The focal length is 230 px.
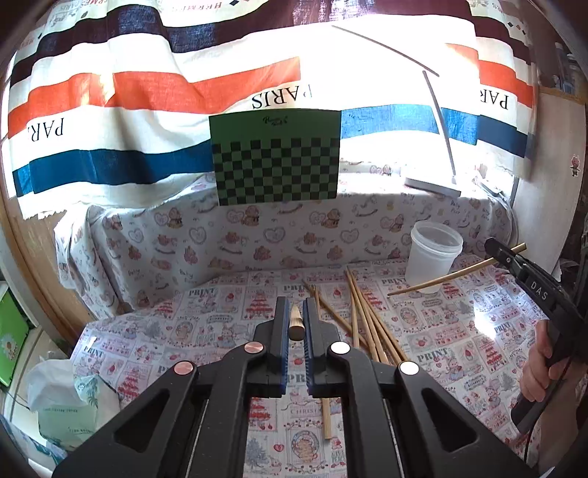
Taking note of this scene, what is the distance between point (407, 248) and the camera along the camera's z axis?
0.426 metres

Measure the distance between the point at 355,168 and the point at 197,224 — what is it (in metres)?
0.329

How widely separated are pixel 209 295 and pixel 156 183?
0.219m

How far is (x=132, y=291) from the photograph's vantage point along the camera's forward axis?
37.4cm

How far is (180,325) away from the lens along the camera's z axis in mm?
311

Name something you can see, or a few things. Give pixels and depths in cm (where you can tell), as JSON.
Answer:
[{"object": "clear plastic cup", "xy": [433, 253]}, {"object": "tissue pack", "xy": [70, 407]}, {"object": "green checkered box", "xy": [275, 158], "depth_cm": 28.4}, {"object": "wooden chopstick", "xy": [295, 322]}]

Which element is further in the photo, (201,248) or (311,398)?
(201,248)

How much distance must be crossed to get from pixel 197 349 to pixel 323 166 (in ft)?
1.022

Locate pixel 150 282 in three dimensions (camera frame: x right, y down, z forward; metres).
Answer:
(-0.297, 0.075, 0.398)

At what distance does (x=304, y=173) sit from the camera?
0.302m

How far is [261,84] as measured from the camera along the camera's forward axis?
1.028 feet

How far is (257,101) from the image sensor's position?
14.19 inches

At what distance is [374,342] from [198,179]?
39.1cm

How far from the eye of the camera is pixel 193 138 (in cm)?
32.2

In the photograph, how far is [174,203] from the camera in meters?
0.332

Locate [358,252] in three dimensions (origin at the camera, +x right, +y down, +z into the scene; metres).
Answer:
(0.125, 0.012, 0.418)

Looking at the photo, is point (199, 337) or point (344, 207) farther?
point (344, 207)
